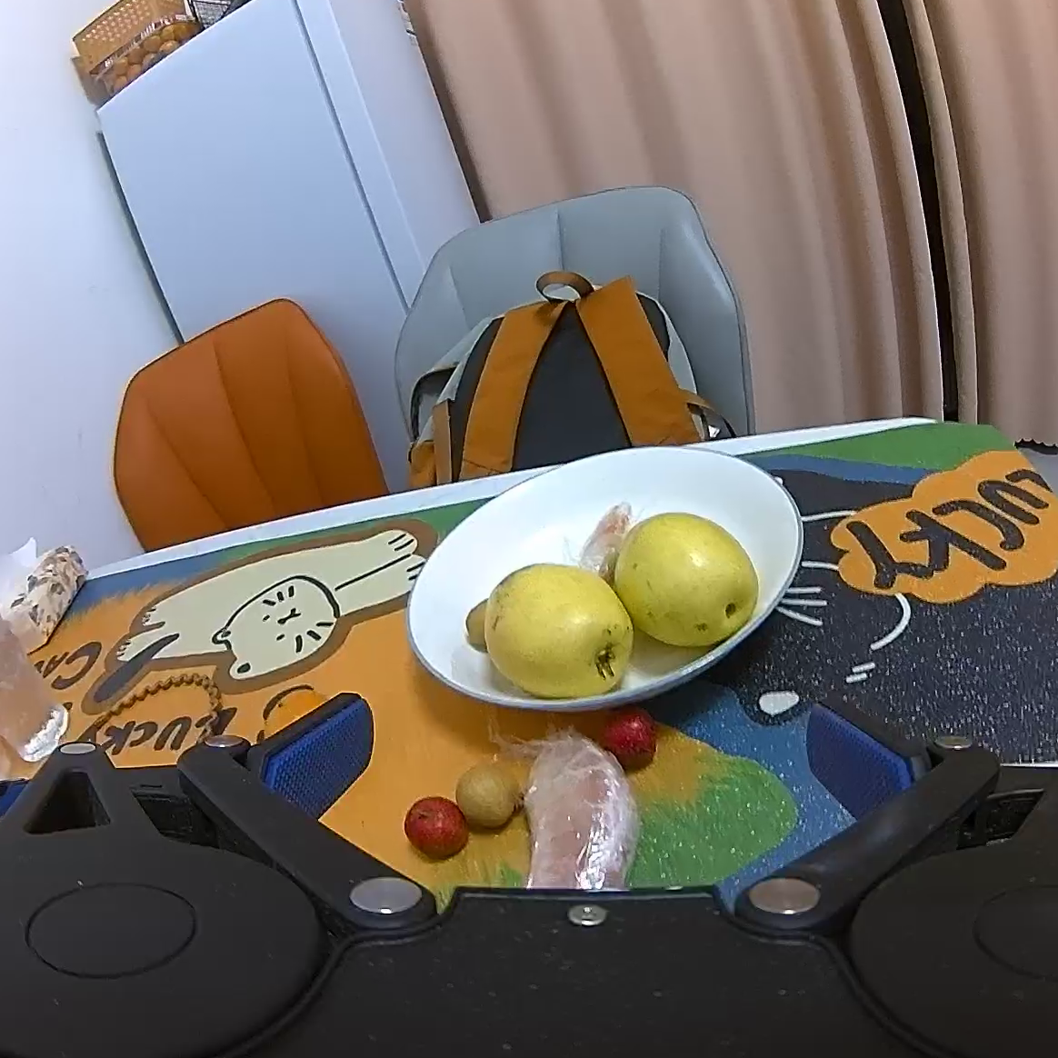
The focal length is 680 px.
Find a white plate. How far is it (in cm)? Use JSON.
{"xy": [544, 517], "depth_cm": 41.5}
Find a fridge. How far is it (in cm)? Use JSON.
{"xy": [282, 156], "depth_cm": 92.0}
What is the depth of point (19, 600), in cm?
53.4
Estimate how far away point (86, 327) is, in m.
0.916
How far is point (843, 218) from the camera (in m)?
1.293
